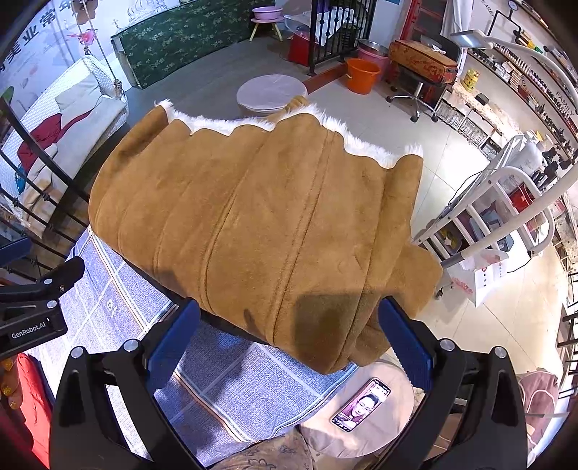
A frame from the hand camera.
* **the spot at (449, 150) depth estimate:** 1.309 meters
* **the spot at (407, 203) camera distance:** 0.152 meters
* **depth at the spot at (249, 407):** 0.265 meters
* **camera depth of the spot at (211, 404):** 0.269 meters
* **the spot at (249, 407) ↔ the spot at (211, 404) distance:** 0.065 meters
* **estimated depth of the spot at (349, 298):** 0.133 meters
